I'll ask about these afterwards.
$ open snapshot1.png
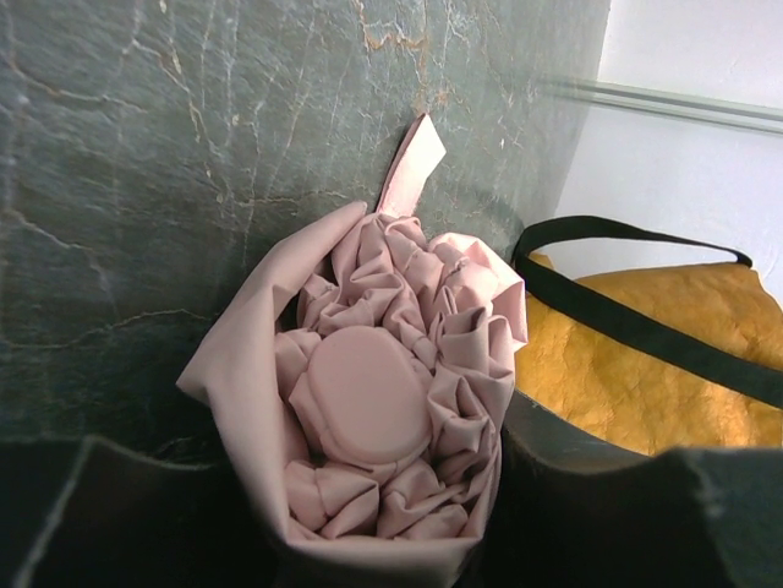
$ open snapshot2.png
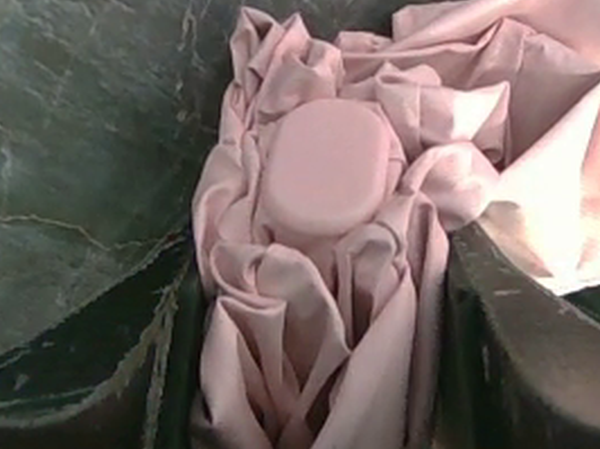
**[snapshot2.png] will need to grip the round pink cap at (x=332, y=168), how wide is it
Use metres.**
0.015

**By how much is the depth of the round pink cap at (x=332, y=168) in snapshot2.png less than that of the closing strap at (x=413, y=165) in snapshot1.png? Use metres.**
0.055

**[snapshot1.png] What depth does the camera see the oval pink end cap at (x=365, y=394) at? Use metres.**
0.085

